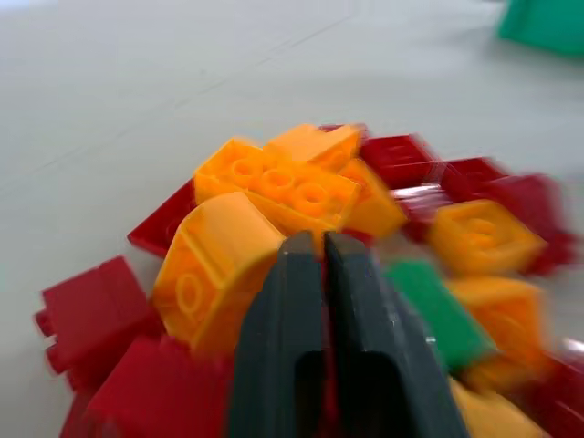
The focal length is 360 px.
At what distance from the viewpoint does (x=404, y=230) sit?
171 mm

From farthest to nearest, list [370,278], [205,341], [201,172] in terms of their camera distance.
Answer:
[201,172]
[205,341]
[370,278]

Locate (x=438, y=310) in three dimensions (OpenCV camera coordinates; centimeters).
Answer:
(4.8, 2.9, 11.7)

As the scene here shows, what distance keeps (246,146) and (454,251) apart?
3.98 inches

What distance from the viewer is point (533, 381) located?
117 mm

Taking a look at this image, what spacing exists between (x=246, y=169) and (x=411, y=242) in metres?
0.085

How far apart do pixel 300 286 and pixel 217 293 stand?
0.043 meters

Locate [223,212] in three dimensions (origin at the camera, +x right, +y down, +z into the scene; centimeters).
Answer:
(-2.3, -0.3, 12.0)

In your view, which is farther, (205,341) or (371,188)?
(371,188)

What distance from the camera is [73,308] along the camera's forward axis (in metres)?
0.112

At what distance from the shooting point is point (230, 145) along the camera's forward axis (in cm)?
15.8

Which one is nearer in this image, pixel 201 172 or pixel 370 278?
pixel 370 278

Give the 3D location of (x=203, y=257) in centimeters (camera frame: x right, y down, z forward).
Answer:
(-2.8, 1.2, 11.2)

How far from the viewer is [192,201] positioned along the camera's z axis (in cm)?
16.6

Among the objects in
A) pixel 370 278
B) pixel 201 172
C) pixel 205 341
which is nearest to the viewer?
pixel 370 278

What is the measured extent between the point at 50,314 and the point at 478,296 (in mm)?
141

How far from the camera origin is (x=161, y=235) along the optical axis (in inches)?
6.11

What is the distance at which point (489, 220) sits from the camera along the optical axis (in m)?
0.159

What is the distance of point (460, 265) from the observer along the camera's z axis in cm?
15.2

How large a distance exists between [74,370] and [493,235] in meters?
0.161

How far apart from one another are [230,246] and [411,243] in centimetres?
10.0

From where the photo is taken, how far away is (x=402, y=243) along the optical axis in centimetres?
17.2
